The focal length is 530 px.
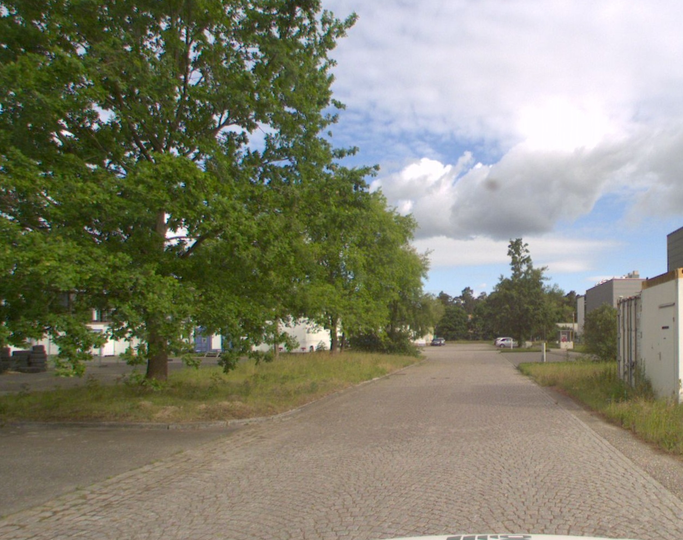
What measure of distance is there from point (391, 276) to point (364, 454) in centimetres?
2268

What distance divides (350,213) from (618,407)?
666cm

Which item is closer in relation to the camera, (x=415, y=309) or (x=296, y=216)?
(x=296, y=216)

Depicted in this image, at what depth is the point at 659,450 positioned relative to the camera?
5.85 metres

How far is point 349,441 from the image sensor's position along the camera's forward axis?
310 inches

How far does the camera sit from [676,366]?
28.9 ft

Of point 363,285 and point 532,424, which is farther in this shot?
point 363,285

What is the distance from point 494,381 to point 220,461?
1203 centimetres

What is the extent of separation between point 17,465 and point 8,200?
20.0 feet

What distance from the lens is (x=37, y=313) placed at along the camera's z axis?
9.44 meters

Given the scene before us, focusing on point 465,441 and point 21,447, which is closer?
point 465,441

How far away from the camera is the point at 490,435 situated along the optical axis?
7.48 metres

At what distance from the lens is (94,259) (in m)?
9.81

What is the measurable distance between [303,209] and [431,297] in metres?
25.7

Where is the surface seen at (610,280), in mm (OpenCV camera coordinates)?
(34272, 959, 61994)

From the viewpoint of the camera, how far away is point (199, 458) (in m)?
7.51

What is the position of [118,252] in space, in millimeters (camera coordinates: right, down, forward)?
(-3509, -214, 10222)

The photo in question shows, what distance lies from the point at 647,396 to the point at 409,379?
1100 centimetres

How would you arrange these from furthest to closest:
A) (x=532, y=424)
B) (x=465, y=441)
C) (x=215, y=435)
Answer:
1. (x=215, y=435)
2. (x=532, y=424)
3. (x=465, y=441)

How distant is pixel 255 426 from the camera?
10.2 meters

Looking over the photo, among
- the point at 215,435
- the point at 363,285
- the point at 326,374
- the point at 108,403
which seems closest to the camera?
the point at 215,435

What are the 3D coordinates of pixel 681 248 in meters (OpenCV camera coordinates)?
(27.79, -2.10, 38.64)

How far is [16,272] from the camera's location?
28.0ft
